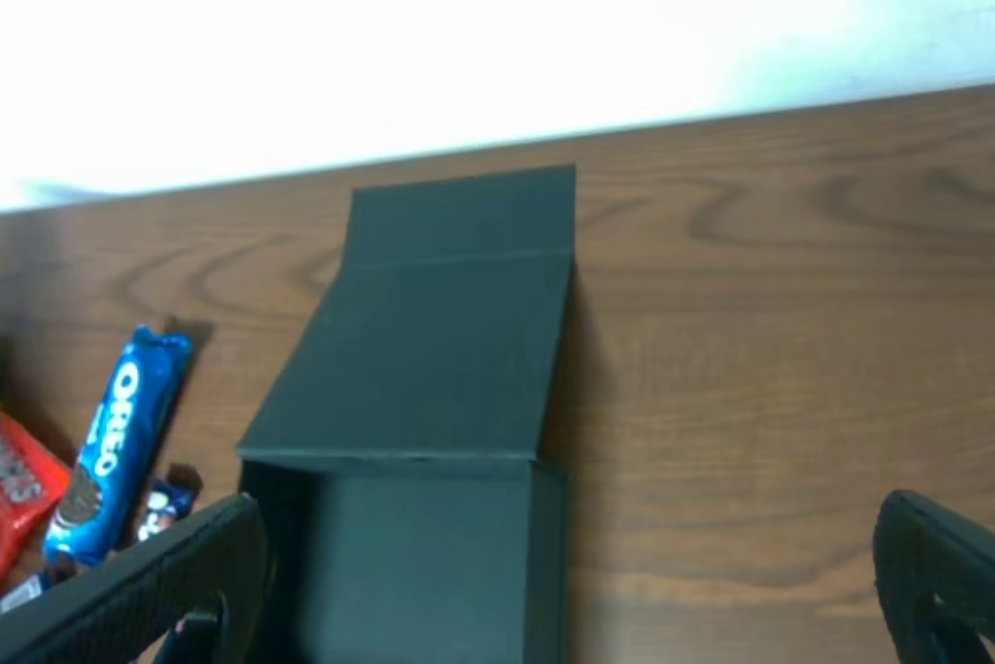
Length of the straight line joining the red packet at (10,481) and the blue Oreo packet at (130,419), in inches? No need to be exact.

~5 inches

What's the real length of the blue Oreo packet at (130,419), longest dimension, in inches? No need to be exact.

~7 inches

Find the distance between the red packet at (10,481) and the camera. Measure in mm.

~515 millimeters

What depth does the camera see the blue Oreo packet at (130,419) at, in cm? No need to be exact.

~49 centimeters

